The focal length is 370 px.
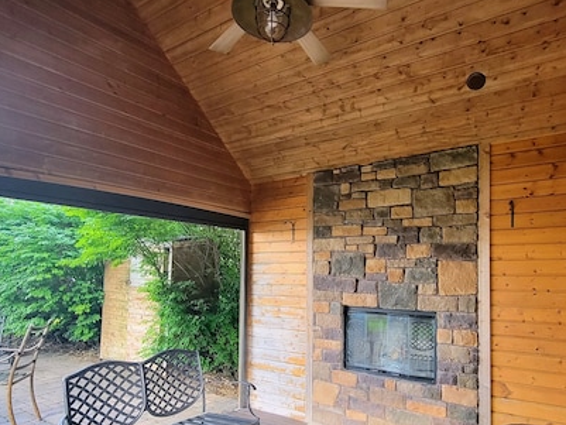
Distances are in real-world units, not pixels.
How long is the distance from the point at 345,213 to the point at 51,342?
6.50 m

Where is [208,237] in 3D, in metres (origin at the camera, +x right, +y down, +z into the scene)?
(-1.02, 0.40, 5.38)

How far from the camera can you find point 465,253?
2.85 metres

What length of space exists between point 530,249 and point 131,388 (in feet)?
10.7

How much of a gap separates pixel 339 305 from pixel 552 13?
2.74 meters

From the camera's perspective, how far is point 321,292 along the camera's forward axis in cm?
369

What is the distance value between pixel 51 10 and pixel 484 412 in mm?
4299

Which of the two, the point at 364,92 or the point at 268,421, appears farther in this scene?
the point at 268,421

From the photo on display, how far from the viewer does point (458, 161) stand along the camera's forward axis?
2.98 m

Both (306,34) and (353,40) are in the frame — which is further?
(353,40)

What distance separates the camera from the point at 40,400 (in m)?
4.53

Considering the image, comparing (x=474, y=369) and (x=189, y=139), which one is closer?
(x=474, y=369)

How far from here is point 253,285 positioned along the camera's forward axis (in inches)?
170

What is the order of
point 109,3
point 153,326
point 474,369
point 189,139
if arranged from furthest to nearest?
point 153,326, point 189,139, point 109,3, point 474,369

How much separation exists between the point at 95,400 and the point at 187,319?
247cm

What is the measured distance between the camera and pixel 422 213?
10.2ft

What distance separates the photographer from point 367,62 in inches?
109

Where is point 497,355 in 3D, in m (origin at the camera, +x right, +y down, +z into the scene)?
(1.70, 1.12, 2.57)

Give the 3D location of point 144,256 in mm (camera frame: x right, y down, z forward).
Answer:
(-1925, 668, 5496)

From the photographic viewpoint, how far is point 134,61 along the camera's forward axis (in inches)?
131

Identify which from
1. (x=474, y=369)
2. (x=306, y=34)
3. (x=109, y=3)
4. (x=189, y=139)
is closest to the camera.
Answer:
(x=306, y=34)

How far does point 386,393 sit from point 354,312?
2.61 feet

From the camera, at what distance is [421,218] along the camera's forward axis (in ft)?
10.2
